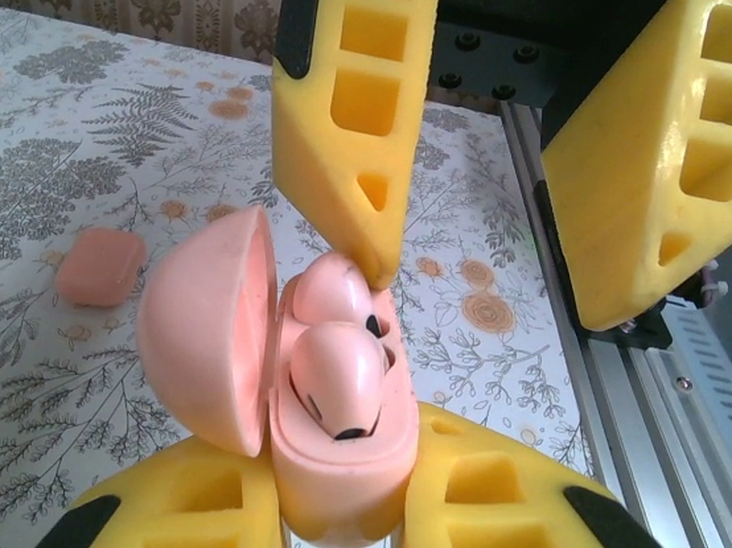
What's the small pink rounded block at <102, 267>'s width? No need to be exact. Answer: roughly 4 cm
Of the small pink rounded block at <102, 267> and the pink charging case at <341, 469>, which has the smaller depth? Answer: the pink charging case
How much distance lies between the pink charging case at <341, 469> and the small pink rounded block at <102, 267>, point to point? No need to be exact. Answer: roughly 29 cm
